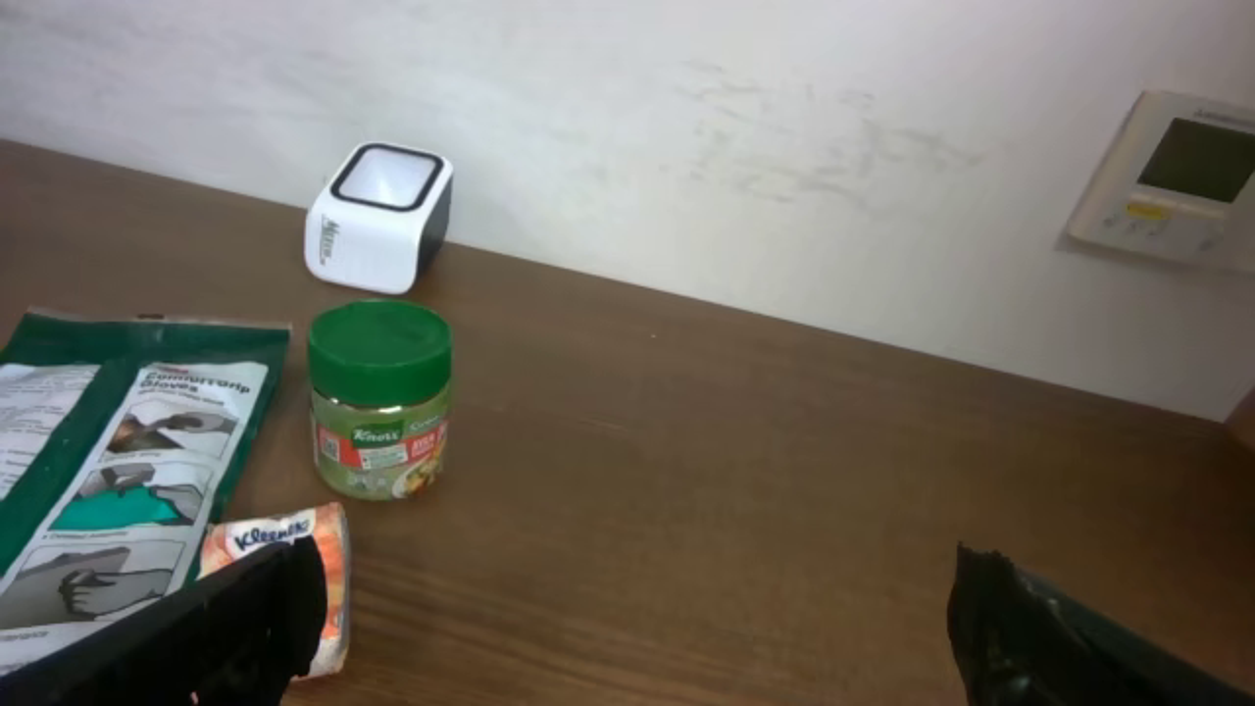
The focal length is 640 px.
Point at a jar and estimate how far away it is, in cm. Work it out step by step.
Position in the image: (381, 342)
Edge pixels: (379, 301), (379, 499)
Span in pixels = 499 − 301 = 198 px
Actual span ≈ 10.0 cm
Depth = focal length × actual span ÷ span in pixels = 640 × 10.0 ÷ 198 = 32.3 cm
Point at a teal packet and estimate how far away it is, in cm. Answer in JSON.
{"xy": [138, 395], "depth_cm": 33.5}
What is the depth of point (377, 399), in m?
0.294
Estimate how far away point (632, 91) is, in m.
0.553
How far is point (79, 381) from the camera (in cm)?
33.9
